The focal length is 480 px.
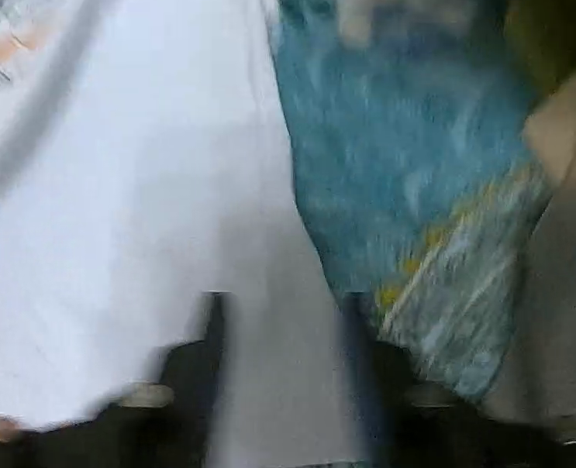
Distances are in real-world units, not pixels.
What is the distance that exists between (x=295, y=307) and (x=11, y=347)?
172 millimetres

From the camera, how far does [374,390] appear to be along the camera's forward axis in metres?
0.09

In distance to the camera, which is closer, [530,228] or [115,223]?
[530,228]

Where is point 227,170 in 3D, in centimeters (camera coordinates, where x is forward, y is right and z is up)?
(21.6, -2.8, 2.9)

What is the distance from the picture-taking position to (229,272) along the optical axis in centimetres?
20.9

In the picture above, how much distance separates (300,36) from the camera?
0.21 m

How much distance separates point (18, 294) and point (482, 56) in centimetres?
27.2

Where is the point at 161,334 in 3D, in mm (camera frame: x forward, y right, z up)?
(213, -58, -47)

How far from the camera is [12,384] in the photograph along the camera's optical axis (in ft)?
0.78

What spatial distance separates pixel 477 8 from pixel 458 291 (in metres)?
0.13

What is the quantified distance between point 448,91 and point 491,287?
0.08 meters

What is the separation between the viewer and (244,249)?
208mm

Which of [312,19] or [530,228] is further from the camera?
[312,19]

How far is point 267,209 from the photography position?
0.682 ft

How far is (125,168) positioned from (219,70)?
69 mm

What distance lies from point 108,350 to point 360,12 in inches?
8.04

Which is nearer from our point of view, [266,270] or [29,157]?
[266,270]

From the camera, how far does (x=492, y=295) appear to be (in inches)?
6.88

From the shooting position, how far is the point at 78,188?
0.785 ft

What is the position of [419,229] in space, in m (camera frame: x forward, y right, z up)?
(0.187, 0.052, 0.001)

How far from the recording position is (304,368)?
0.19 m
